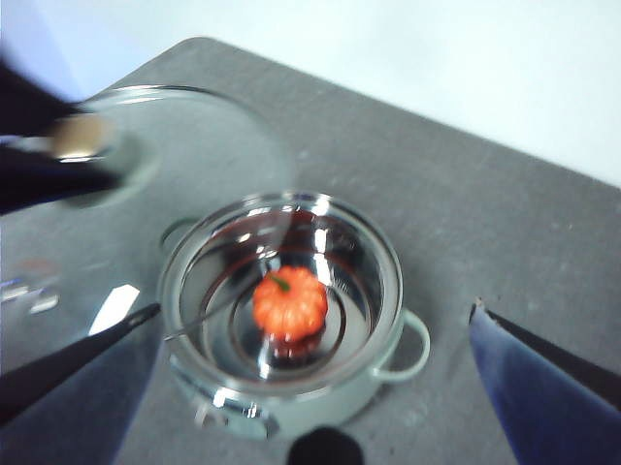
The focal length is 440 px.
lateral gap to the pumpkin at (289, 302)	Left 28 mm.
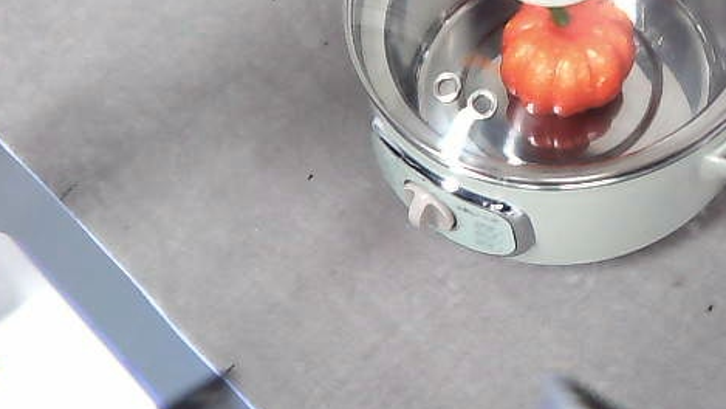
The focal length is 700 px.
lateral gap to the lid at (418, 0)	Right 19 mm.
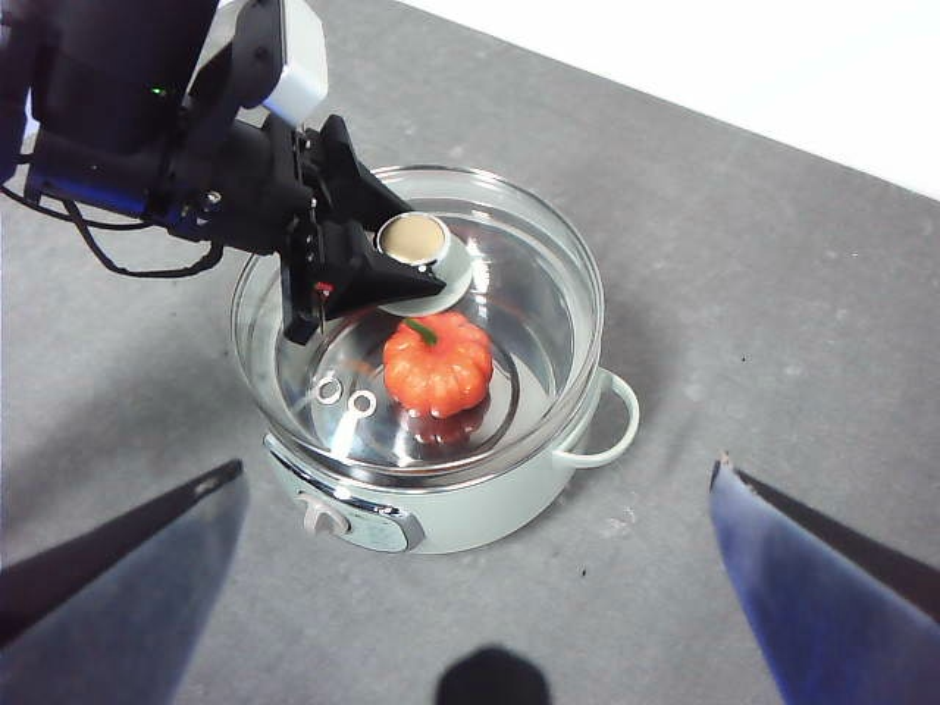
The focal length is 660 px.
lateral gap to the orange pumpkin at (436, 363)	Left 30 mm.
